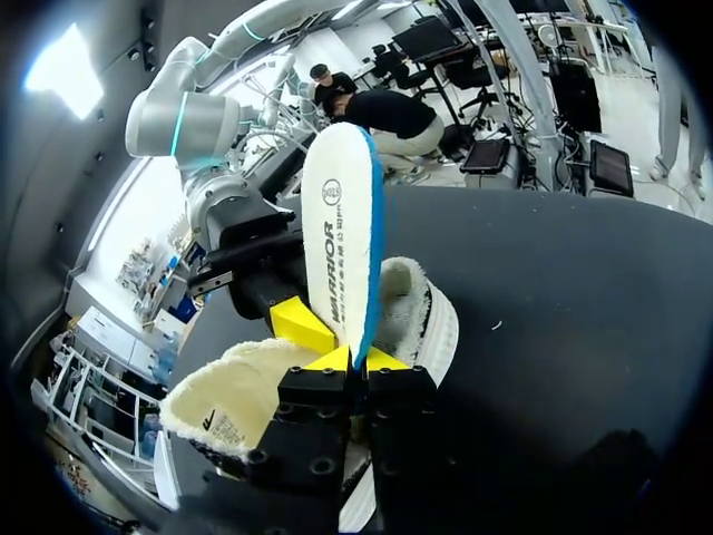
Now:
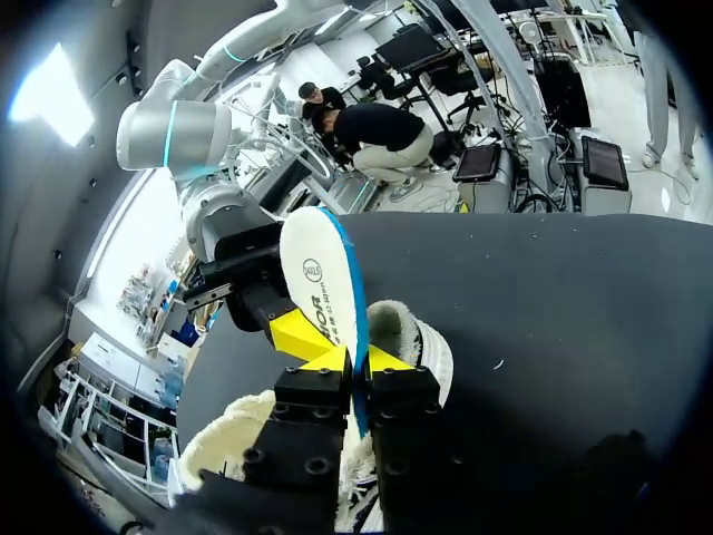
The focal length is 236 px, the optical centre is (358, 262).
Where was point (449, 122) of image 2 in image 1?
[461, 115]
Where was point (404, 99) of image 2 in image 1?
[418, 90]
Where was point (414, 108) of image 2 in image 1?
[427, 99]
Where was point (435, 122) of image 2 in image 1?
[446, 114]
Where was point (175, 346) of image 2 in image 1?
[171, 321]
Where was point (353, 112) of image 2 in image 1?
[365, 97]
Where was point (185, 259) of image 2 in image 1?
[187, 235]
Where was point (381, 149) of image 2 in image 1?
[391, 136]
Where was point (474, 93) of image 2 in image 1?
[487, 88]
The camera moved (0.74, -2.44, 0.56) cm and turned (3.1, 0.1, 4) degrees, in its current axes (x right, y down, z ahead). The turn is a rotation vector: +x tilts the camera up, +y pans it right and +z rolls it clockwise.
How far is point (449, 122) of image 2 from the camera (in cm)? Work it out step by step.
In image 1: (461, 115)
Lens distortion: too large to triangulate
Estimated depth ≈ 196.3 cm
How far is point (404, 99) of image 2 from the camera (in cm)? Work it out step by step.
In image 1: (418, 90)
Lens distortion: too large to triangulate
Estimated depth ≈ 297.0 cm
